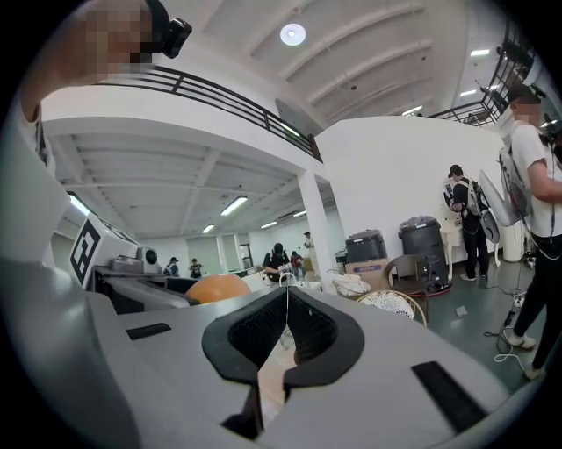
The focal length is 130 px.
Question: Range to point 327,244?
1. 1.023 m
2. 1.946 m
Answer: 2

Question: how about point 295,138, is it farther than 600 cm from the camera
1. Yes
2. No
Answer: 2

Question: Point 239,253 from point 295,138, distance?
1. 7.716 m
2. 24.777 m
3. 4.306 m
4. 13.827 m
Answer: 3

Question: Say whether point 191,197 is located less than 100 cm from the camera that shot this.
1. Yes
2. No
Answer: 2

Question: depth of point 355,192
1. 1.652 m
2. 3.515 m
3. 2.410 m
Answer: 3

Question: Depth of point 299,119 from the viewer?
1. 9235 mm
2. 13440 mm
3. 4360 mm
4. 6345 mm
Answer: 3

